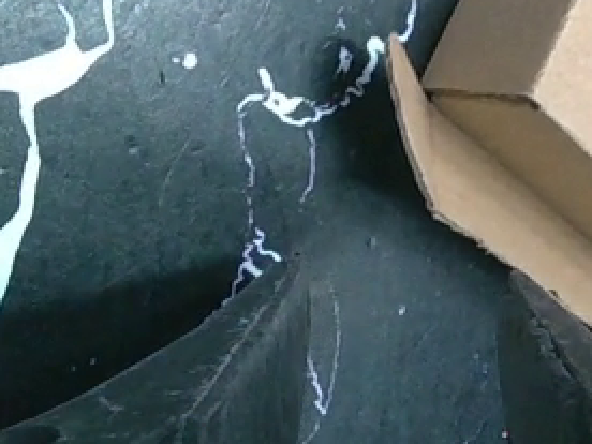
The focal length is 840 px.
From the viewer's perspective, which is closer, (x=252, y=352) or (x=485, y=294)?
(x=252, y=352)

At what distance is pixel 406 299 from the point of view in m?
0.178

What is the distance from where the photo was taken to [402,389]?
182 mm

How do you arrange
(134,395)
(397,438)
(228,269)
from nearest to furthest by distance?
(134,395) → (228,269) → (397,438)

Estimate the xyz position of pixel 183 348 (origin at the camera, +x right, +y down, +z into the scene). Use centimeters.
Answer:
(-1.4, 1.6, 10.8)

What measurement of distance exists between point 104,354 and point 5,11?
0.056 metres

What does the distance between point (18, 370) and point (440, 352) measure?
9.0 centimetres

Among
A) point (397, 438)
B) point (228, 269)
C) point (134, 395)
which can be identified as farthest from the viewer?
point (397, 438)

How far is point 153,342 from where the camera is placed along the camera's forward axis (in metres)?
0.148

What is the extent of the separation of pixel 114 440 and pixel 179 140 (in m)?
0.073

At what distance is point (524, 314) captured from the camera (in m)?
0.118

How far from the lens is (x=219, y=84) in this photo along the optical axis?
0.146 metres

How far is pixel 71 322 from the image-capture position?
0.457 feet

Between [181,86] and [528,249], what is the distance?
0.080 m

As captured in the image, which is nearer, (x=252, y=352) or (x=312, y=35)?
(x=252, y=352)

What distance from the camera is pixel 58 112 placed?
0.132m

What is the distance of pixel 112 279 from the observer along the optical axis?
142 millimetres

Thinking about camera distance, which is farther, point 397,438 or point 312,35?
point 397,438

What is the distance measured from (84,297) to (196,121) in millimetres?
34

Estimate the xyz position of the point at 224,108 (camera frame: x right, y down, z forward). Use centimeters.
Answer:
(-1.2, -2.0, 14.7)

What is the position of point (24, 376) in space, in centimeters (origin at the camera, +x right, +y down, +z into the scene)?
(-4.1, 2.4, 13.7)

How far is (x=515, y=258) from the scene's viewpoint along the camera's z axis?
0.554ft

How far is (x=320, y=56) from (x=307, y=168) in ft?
0.069
